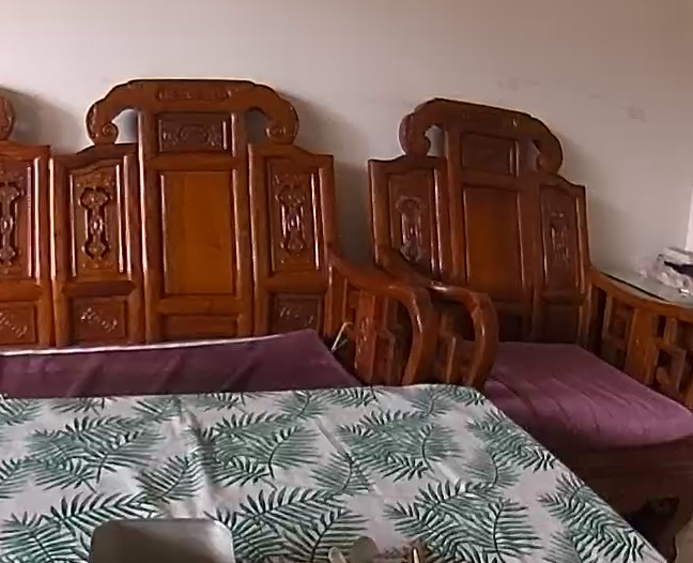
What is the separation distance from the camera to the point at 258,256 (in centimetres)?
159.5

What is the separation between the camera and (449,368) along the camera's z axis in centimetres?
128.8

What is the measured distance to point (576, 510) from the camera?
0.73 meters

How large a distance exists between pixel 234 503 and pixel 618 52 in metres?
1.93

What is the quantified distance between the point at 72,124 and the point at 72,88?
95 mm

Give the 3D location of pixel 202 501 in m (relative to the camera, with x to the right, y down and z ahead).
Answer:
(-0.149, 0.232, 0.655)

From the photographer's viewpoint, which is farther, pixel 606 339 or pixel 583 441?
pixel 606 339

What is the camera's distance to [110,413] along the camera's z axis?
2.749 feet

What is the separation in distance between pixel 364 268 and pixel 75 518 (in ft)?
3.13

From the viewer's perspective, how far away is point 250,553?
573 millimetres

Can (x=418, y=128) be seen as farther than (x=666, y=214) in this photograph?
No

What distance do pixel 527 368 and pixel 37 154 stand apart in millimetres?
1257

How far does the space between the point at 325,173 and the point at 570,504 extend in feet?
3.62

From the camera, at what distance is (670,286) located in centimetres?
188.9

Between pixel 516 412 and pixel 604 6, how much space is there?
1.44m

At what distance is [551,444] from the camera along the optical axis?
1216 mm

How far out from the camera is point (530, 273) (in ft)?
6.00

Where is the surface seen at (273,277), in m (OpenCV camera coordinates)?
(-0.178, -0.009, 1.610)

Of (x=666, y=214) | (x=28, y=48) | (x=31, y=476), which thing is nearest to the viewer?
(x=31, y=476)

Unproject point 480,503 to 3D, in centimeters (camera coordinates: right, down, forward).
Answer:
(16.4, 24.4, 72.3)

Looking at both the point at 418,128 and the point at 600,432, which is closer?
the point at 600,432

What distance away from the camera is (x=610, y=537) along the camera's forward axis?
67.4cm

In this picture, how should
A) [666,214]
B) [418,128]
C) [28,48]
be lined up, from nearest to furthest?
[28,48]
[418,128]
[666,214]
